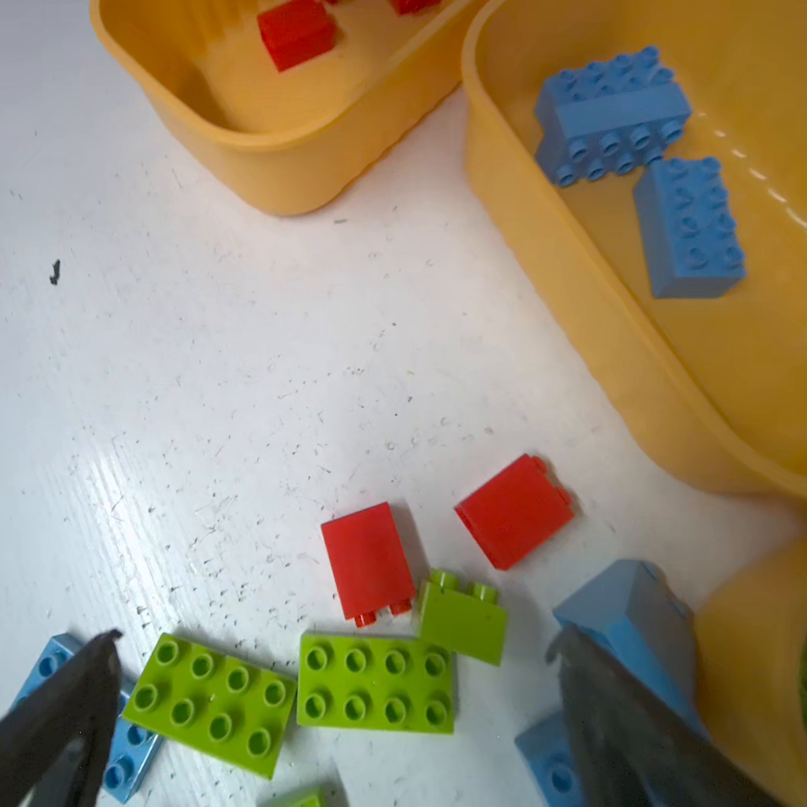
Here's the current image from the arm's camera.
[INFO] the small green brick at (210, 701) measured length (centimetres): 6.3
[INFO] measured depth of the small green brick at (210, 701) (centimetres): 18.3
